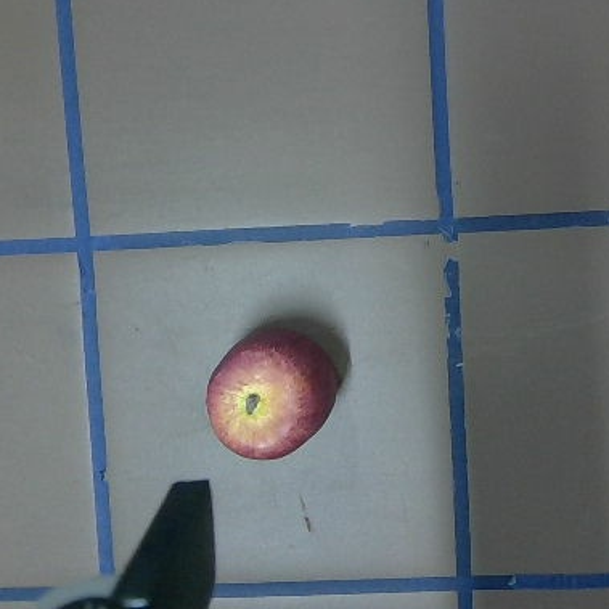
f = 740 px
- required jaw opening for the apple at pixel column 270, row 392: 3in
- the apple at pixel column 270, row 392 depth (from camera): 17in
